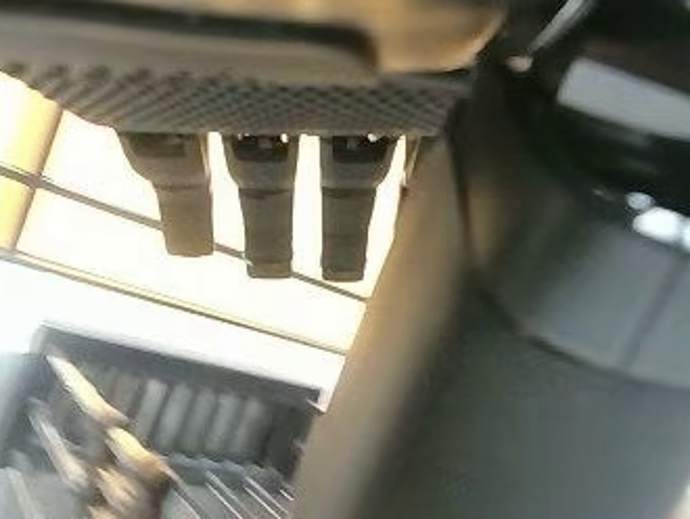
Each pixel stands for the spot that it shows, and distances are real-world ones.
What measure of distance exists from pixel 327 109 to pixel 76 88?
2.5 centimetres

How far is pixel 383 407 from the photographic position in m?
0.056

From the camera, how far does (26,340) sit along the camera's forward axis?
37.6cm

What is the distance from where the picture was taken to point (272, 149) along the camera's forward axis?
0.363 feet

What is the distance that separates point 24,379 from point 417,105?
376 mm

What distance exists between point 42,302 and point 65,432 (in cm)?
10.6

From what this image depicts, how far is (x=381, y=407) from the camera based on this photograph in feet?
0.183

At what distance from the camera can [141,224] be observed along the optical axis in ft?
1.825

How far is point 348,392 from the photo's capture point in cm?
6.0

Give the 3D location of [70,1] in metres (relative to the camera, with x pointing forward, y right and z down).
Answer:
(0.050, -0.021, -0.019)

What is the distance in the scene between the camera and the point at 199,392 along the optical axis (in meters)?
0.429

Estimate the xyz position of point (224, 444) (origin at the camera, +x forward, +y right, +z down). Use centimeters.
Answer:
(44.2, -8.5, 13.1)

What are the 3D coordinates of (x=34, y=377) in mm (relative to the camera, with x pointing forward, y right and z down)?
(376, -186, 71)

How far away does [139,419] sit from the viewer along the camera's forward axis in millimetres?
405

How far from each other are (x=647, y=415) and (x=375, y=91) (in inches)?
1.47

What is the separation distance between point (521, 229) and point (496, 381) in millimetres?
12

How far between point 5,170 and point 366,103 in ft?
1.654

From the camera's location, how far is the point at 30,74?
62 millimetres
